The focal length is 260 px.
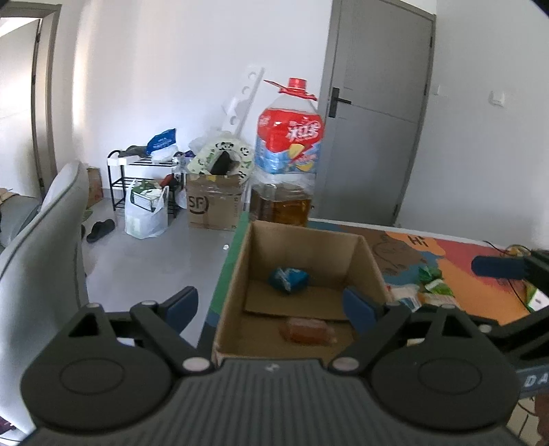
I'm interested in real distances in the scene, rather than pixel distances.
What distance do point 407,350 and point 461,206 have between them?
1621mm

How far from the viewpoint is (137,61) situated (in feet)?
4.93

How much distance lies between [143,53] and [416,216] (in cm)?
251.6

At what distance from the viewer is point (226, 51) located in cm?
150.4

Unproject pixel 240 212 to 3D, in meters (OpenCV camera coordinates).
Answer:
(-0.228, -0.127, 1.859)

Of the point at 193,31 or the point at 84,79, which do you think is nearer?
the point at 193,31

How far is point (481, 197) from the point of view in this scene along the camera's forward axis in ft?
3.42

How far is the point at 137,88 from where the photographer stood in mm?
1620

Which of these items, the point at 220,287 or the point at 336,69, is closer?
the point at 220,287

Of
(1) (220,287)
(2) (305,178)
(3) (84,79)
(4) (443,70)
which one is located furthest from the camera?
(3) (84,79)

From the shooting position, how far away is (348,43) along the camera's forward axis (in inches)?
56.39

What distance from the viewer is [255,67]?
155.0 cm

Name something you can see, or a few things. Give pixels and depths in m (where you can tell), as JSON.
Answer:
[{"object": "large oil bottle", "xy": [287, 161], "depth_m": 0.404}, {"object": "colourful cartoon-printed tabletop", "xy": [446, 250], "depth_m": 0.536}, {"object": "grey chair", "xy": [41, 260]}, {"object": "grey door", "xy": [377, 113], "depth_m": 1.686}, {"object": "crumpled blue packet", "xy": [287, 279], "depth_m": 0.342}, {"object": "open cardboard box", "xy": [372, 271], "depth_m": 0.275}]

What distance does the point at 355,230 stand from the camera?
0.57m

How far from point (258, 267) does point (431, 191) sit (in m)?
1.71

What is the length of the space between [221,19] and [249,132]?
3.092 ft

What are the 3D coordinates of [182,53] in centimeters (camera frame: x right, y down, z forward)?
(-66.8, -132.5, 149.4)

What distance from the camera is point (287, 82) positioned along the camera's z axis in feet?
5.31
